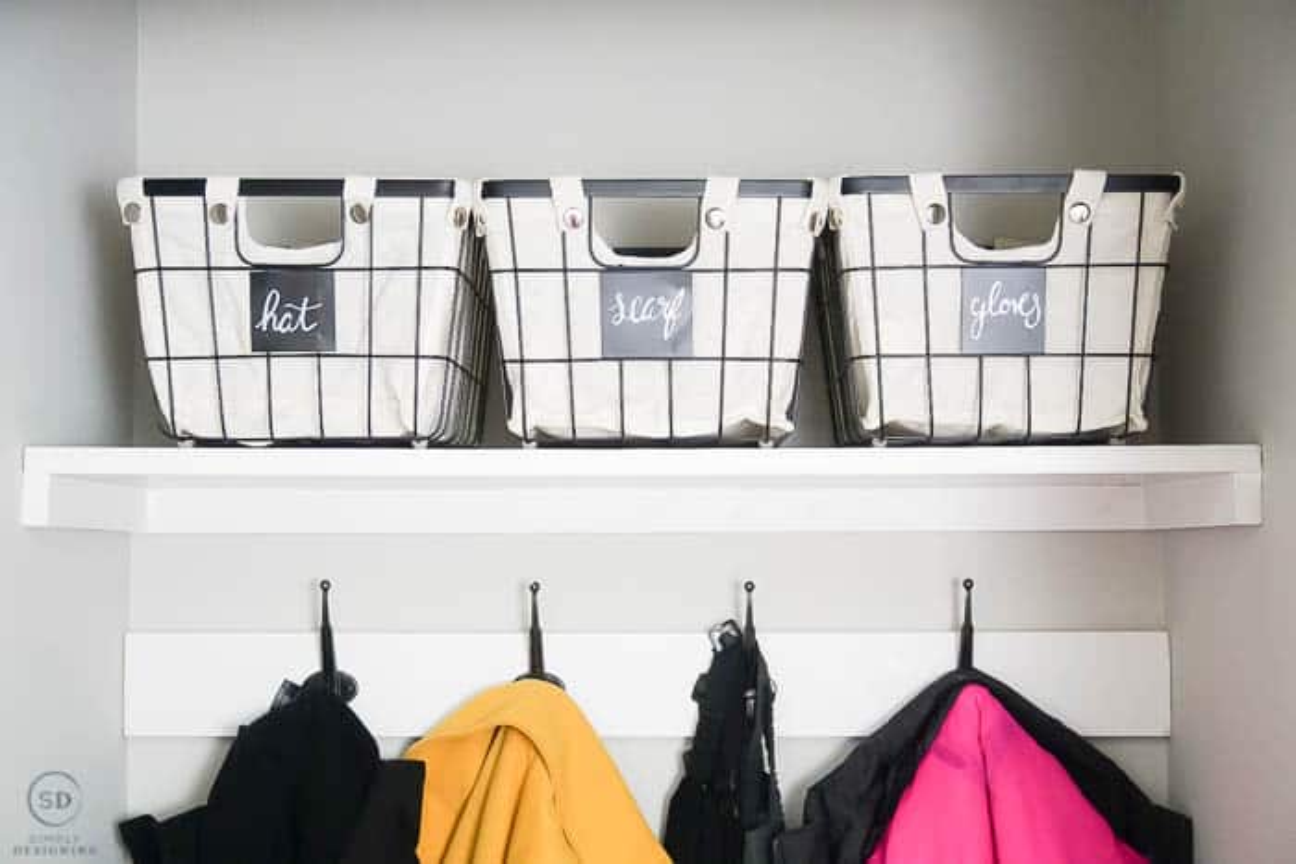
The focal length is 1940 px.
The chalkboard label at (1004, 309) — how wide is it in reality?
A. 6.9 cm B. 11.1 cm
A
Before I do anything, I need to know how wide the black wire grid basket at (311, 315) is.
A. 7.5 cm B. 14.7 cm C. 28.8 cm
C
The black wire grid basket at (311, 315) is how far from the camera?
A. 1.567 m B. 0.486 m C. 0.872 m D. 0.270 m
A
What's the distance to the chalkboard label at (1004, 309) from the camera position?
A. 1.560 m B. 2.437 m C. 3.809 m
A
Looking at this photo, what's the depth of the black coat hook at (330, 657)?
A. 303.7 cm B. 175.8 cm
B
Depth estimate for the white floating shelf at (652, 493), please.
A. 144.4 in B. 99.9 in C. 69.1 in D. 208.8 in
C
